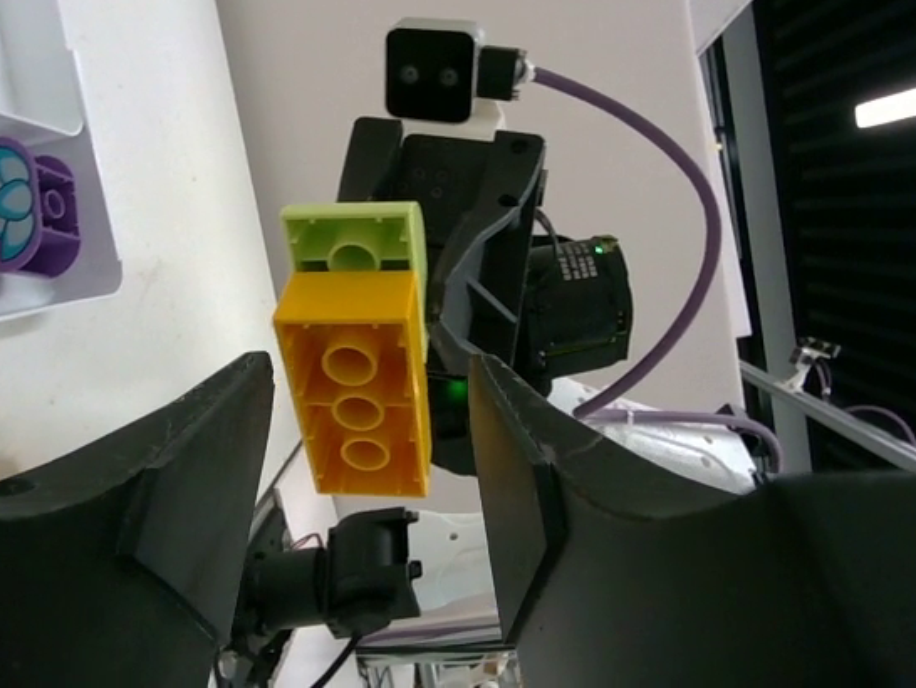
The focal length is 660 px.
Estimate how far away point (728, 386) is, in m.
0.832
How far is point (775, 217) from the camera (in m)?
3.906
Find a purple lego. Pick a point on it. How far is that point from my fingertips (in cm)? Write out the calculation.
Where the fingertips would meet: at (378, 366), depth ≈ 14.9 cm
Purple lego: at (15, 193), depth ≈ 29.4 cm
Ahead = object depth - fingertip depth = 29.4 - 14.9 = 14.5 cm
Right of the fingertips ≈ -17.0 cm
Down from the fingertips ≈ -6.2 cm
Straight-line distance = sqrt(ahead^2 + right^2 + down^2) = sqrt(14.5^2 + (-17.0)^2 + (-6.2)^2) = 23.2 cm
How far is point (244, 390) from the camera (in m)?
0.122
